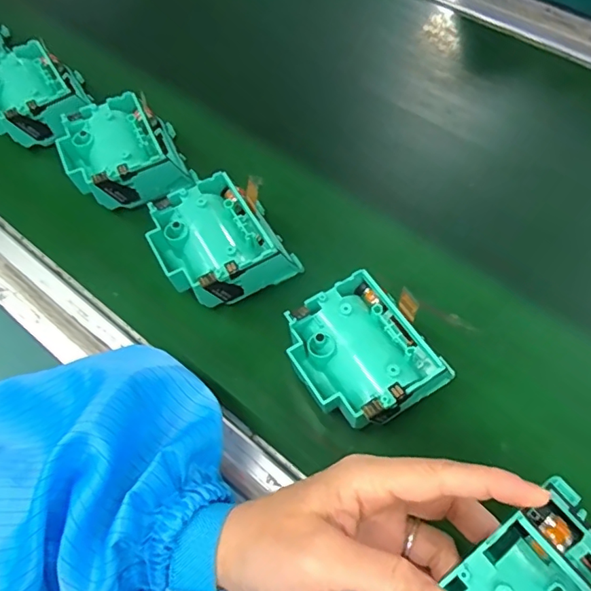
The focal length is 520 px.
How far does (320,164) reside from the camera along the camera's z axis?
1.223m

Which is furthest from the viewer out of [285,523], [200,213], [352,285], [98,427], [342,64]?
[342,64]

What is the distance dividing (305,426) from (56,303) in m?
0.181

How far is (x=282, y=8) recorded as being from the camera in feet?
3.276

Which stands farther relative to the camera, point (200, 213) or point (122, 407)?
point (200, 213)

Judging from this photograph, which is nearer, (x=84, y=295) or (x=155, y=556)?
(x=155, y=556)

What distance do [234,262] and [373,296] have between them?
0.279 ft

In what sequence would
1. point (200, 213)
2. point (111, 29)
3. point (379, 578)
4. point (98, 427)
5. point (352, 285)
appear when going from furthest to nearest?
1. point (111, 29)
2. point (200, 213)
3. point (352, 285)
4. point (98, 427)
5. point (379, 578)

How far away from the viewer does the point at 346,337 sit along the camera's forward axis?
27.9 cm

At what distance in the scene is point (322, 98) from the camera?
1.112 meters

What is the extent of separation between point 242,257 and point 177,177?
9.8 centimetres

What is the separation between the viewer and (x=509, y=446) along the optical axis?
0.277 meters

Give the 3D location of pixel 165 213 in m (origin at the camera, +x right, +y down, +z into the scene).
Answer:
(-0.082, -0.052, 0.336)

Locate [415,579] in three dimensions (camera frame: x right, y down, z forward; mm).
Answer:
(44, 103, 185)

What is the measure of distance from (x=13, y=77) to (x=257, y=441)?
35.3 centimetres

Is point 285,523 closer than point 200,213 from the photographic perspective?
Yes

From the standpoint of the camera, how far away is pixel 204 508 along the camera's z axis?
0.227 meters

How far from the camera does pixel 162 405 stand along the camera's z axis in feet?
0.833

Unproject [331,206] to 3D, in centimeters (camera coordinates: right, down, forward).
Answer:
(8.9, -21.5, 126.7)

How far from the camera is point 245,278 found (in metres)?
0.317

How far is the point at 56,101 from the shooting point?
1.322ft

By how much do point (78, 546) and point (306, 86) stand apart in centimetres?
105.4

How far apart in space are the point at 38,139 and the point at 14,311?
148mm
